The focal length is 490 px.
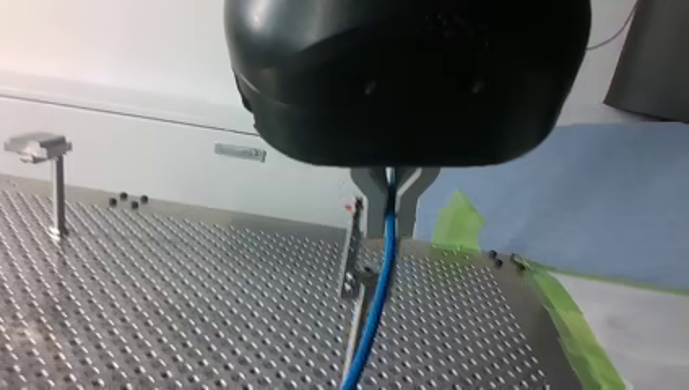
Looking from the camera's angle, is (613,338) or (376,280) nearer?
(376,280)

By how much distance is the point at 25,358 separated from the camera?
1.166 feet

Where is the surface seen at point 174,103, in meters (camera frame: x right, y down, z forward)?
(-0.445, -0.272, 1.258)

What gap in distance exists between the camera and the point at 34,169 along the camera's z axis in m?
1.174

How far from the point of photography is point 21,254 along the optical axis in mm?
499

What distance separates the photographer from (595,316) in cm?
56.4

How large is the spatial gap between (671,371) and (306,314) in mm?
363

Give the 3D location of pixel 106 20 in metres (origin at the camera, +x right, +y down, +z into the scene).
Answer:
(-0.645, -0.504, 1.313)

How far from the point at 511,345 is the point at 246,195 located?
0.820 m

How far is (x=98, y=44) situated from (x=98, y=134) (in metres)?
0.342

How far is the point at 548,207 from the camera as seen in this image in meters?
0.938

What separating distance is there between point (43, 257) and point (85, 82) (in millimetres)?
1041

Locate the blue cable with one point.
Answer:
(384, 275)

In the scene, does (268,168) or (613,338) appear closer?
(613,338)

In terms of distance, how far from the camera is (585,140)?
106.9cm

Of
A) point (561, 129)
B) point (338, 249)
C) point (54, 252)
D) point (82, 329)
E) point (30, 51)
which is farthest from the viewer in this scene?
point (30, 51)

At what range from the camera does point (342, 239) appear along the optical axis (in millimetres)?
668

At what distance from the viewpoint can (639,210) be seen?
2.974 feet
